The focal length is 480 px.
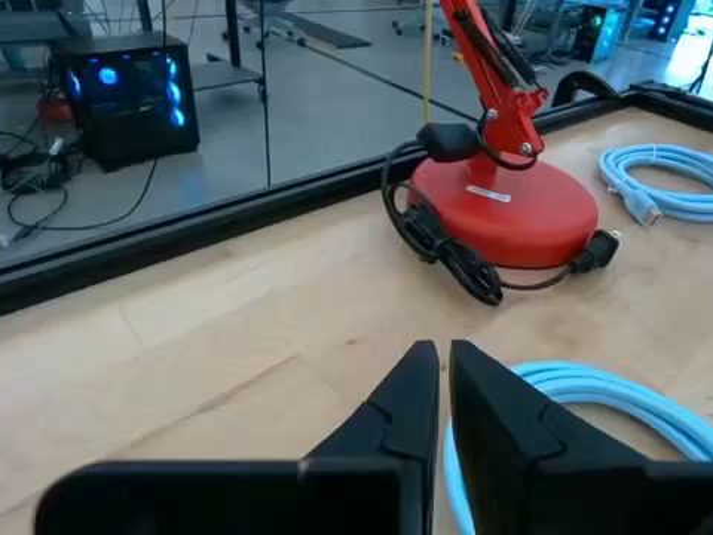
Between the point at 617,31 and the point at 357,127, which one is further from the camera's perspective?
the point at 617,31

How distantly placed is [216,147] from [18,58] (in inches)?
39.13

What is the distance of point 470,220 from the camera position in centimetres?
32.7

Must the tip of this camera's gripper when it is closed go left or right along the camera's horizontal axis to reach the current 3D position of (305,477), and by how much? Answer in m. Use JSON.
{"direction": "left", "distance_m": 0.023}

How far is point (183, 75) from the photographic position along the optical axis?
2.139 metres

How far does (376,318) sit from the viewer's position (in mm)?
284

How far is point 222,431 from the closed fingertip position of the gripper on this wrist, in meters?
0.149

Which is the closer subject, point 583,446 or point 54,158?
point 583,446

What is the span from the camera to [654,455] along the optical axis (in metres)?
0.213

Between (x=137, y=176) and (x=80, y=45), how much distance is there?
527 millimetres

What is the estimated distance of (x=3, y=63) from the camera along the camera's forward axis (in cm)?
236.6

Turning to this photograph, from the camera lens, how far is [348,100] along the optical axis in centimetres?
290.4

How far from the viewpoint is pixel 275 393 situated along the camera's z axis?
240 millimetres

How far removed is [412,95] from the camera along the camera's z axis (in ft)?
9.958

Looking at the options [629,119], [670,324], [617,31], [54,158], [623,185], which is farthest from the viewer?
[617,31]

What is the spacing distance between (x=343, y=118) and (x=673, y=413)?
262.3cm

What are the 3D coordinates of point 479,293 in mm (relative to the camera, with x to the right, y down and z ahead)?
(74, 16, 285)

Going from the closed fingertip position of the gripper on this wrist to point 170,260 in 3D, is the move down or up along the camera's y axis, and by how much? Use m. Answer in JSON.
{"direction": "up", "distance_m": 0.024}

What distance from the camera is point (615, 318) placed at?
0.950ft

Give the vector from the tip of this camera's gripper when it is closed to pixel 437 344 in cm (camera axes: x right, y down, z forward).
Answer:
(2.7, 2.3, 16.1)

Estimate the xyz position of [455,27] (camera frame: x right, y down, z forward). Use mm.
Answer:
(73, -176, 349)

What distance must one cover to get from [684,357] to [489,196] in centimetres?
16.5

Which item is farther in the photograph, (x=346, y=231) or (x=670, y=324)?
(x=346, y=231)

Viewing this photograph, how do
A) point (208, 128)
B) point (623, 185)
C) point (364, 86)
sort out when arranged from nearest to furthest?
point (623, 185), point (208, 128), point (364, 86)

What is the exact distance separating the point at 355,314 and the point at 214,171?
1.999 metres

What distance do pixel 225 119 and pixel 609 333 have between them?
2.602 metres

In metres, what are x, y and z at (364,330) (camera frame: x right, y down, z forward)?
(0.005, 0.036, 0.276)
